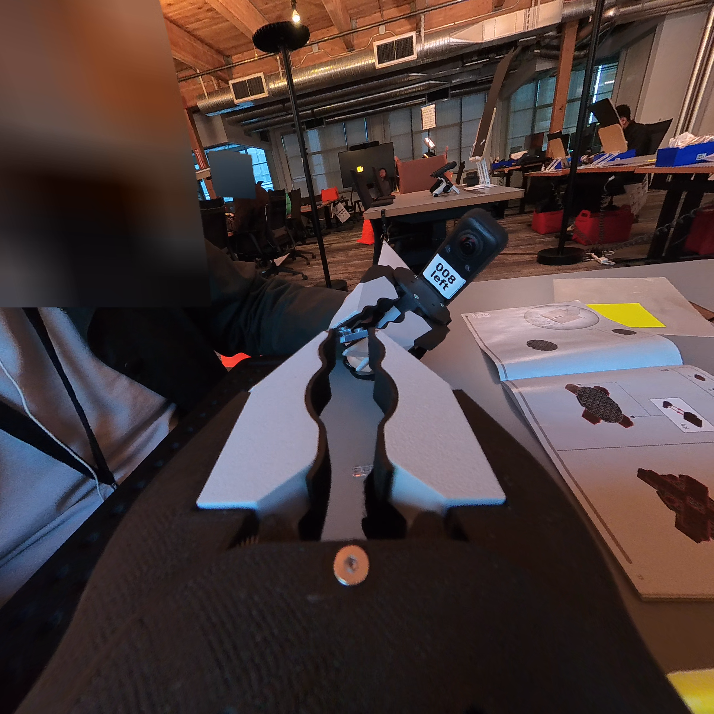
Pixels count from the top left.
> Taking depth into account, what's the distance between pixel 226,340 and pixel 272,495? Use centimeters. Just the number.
45.2
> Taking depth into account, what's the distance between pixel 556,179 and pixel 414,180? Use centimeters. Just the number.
219.6
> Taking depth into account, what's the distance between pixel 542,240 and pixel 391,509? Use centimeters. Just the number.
432.1
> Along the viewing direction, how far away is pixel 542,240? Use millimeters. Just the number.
3607
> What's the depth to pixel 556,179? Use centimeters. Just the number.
351.5
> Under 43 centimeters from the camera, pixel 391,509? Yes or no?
Yes
